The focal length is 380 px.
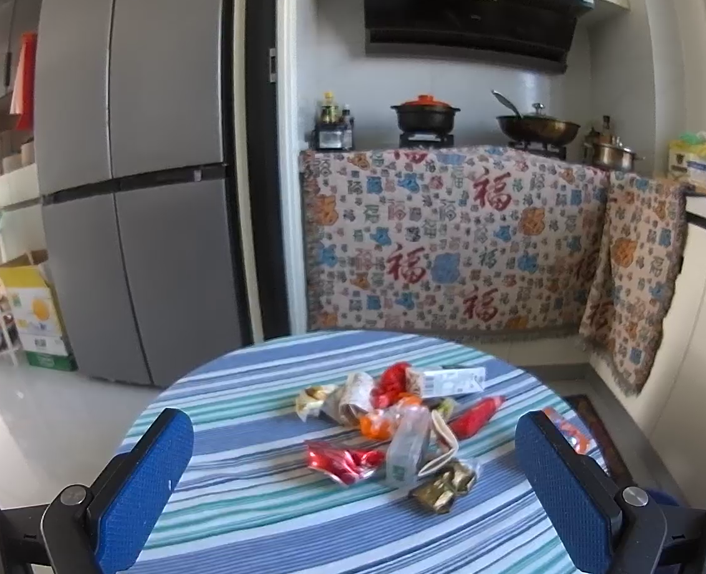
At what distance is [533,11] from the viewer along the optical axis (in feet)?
3.588

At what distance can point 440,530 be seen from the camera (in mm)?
324

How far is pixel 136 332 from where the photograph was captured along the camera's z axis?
116.9cm

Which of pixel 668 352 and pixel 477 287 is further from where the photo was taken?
pixel 477 287

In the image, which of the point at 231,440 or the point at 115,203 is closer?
the point at 231,440

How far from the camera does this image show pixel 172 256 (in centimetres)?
107.0

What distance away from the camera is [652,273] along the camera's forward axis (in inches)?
31.92

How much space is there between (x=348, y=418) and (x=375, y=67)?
4.675 feet

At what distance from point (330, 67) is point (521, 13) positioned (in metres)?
0.813

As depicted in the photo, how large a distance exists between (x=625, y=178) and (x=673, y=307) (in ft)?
1.394

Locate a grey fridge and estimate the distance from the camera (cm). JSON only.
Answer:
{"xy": [131, 171], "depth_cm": 98.1}

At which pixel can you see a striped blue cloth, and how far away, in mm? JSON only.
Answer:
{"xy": [294, 564], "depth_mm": 286}

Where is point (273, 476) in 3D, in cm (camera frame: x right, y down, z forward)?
(-9.1, 21.5, 39.3)

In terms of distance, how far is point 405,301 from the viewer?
113.4 cm

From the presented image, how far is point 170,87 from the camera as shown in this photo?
896 mm

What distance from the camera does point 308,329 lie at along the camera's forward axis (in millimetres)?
1190

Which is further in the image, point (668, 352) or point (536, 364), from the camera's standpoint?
point (536, 364)

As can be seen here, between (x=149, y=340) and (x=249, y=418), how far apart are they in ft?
2.885

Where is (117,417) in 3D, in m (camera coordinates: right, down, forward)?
(-0.836, 0.454, 1.119)
